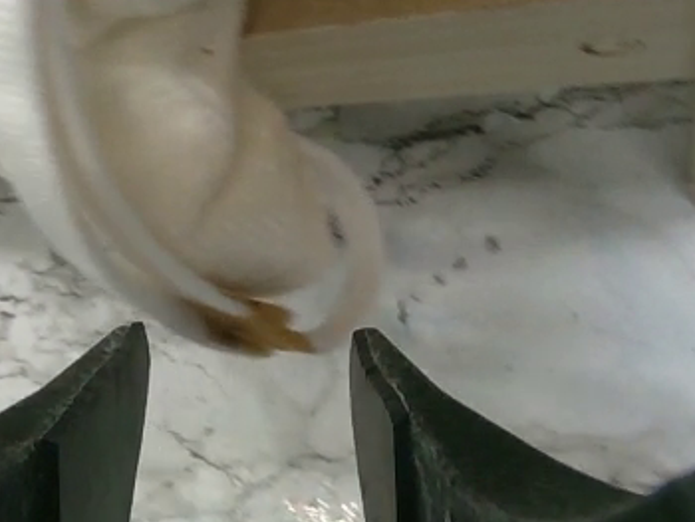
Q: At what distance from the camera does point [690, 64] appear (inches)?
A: Roughly 6 in.
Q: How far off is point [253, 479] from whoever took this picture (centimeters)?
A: Roughly 26 cm.
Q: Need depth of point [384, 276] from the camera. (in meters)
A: Roughly 0.25 m.
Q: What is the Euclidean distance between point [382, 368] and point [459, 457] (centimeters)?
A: Roughly 4 cm.
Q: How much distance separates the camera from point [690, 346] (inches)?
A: Roughly 9 in.
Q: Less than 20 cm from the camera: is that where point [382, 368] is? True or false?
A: True.
